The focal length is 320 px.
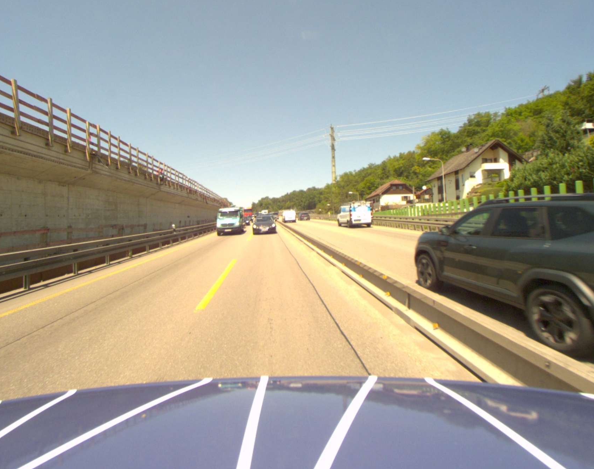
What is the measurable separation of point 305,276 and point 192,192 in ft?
94.5

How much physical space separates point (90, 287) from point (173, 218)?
2423 cm

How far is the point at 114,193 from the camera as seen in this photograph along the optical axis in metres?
18.2

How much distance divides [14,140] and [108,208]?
8.50m

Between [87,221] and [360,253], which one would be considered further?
[87,221]

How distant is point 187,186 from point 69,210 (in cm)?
1829

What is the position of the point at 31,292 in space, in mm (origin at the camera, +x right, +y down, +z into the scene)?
(-6685, 1451, 7457)

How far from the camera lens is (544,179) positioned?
23012mm

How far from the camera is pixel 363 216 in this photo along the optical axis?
25228 millimetres

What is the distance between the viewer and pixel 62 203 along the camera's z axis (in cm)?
1331

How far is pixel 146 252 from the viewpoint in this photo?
16655mm

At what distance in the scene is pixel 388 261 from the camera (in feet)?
36.3

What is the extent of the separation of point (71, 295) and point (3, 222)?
6135 millimetres

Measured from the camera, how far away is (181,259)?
12509mm

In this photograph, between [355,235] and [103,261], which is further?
[355,235]

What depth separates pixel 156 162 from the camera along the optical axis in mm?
22666

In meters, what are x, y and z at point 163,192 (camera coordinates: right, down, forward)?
(-10.86, -3.35, 24.59)

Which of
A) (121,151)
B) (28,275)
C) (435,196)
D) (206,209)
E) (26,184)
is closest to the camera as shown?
(28,275)

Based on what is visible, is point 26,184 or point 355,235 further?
point 355,235

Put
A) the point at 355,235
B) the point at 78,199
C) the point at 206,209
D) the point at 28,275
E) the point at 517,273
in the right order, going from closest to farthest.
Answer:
1. the point at 517,273
2. the point at 28,275
3. the point at 78,199
4. the point at 355,235
5. the point at 206,209

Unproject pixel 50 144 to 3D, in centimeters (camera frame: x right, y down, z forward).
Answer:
(-915, -331, 1078)

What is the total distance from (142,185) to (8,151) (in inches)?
434

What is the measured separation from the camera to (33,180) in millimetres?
11402
